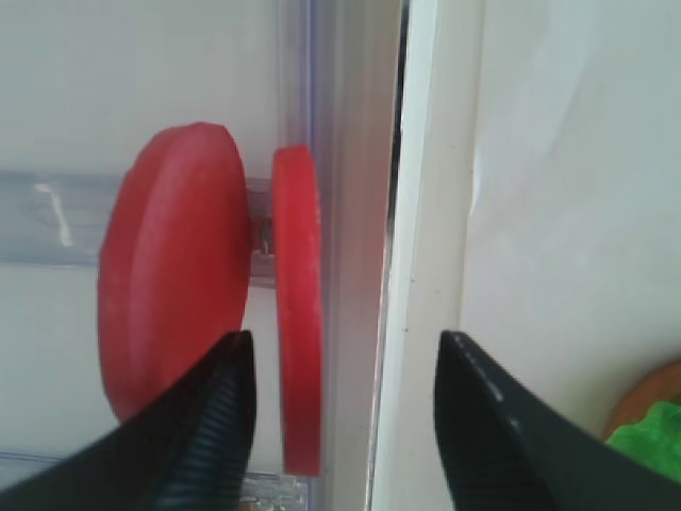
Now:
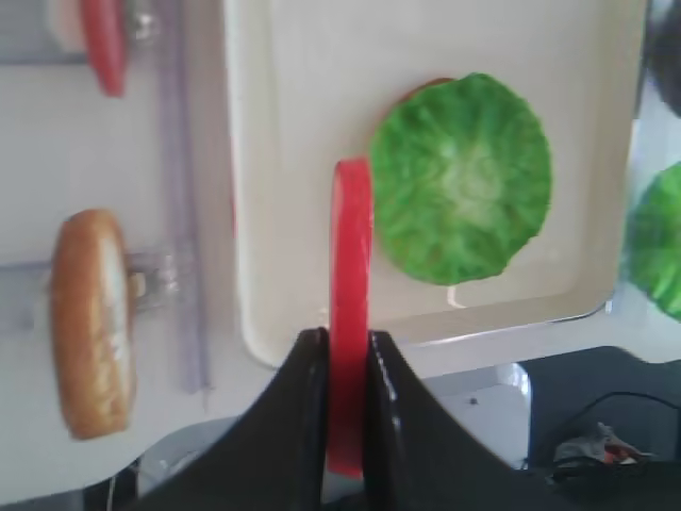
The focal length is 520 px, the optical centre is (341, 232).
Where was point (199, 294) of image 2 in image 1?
out of view
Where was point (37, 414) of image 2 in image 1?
out of view
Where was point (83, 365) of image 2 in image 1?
out of view
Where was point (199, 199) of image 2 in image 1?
[332, 434]
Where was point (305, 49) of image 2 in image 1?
[528, 271]
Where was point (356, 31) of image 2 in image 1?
[627, 254]
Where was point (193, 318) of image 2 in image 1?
out of view
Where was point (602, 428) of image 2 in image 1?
out of view
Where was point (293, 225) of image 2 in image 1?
hidden
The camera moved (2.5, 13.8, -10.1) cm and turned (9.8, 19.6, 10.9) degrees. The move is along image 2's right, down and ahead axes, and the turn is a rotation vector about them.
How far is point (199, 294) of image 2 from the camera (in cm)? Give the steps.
Same point in image 1: out of view, so can't triangulate
Estimated depth ≈ 29.3 cm
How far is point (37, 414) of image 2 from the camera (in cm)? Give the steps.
Same point in image 1: out of view, so can't triangulate
Estimated depth ≈ 27.8 cm
